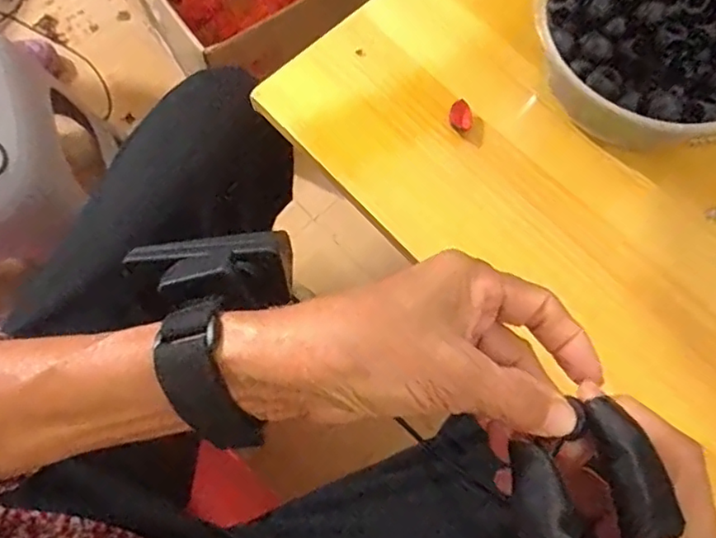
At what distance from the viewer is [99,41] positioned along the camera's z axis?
1.014 metres

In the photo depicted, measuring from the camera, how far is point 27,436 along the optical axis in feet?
0.811

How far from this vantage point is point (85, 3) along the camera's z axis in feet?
3.400

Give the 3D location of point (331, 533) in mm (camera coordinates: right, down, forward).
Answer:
(-19, 183, 415)

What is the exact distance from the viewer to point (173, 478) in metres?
0.455

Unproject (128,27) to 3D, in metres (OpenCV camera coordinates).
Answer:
(-0.393, -0.413, 1.022)

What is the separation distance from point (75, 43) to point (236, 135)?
2.504ft

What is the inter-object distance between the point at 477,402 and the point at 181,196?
0.964 feet

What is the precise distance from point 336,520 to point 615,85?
32.9 cm

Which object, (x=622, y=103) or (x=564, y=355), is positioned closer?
(x=564, y=355)

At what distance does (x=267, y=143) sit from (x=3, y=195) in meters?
0.325

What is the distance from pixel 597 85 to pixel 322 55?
17.0 cm

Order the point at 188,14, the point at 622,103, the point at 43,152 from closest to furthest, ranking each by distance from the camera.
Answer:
the point at 622,103
the point at 43,152
the point at 188,14

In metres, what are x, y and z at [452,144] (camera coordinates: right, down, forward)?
(0.064, -0.084, 0.406)

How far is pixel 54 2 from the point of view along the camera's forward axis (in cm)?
105.2

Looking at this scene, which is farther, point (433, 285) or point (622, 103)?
point (622, 103)

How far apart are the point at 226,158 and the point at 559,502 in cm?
31.6

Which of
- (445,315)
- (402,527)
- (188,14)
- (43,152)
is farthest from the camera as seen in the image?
(188,14)

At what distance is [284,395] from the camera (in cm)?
22.9

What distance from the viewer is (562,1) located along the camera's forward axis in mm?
330

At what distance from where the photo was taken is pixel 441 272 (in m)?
0.240

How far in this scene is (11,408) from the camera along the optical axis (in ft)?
0.790

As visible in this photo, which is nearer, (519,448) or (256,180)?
(519,448)
